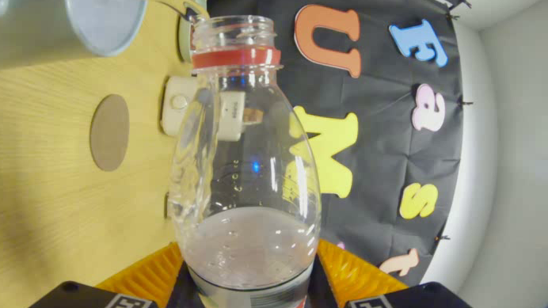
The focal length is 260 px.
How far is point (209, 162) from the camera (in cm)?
8.7
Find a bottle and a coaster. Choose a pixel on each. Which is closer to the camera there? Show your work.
Bottle: at (245, 176), depth ≈ 8.6 cm
Coaster: at (109, 132), depth ≈ 28.8 cm
Compare the depths: 8.6 < 28.8
Closer to the camera: bottle
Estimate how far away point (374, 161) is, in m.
0.997
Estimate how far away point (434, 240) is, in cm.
113.1
